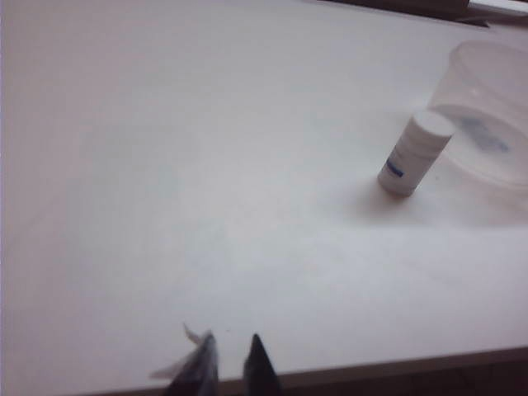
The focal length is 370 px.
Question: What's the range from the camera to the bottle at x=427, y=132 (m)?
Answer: 0.267 metres

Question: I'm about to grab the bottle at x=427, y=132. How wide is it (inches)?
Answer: 1.2 inches

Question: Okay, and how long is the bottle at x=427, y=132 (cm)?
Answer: 7.0 centimetres

